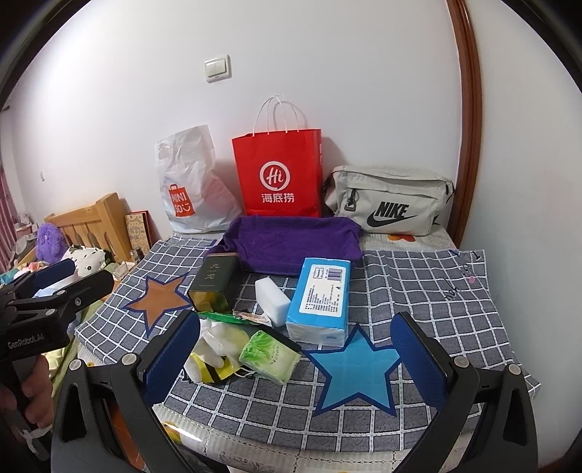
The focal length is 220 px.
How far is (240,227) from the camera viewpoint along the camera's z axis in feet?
2.109

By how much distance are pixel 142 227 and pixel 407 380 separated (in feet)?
3.637

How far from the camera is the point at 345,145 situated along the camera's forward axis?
62.7cm

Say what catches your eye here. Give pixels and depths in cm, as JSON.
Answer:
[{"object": "green pack", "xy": [271, 357], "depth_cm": 28.1}]

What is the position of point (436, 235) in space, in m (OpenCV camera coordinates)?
(0.426, -0.036, 0.582)

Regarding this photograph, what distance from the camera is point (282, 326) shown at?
38.0 centimetres

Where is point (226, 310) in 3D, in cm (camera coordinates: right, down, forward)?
(-13.2, 11.9, 39.9)

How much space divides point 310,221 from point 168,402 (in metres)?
0.548

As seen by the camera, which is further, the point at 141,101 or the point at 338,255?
the point at 141,101

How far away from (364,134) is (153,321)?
74.2 cm

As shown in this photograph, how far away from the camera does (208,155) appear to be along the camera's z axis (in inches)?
21.68

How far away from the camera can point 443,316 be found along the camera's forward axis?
345mm

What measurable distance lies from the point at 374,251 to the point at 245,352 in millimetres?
388

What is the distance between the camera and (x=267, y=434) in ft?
0.708

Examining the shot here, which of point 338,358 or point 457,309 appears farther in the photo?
point 457,309

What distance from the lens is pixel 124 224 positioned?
0.875 metres

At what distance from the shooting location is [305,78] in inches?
20.65

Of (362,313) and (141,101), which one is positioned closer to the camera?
(362,313)
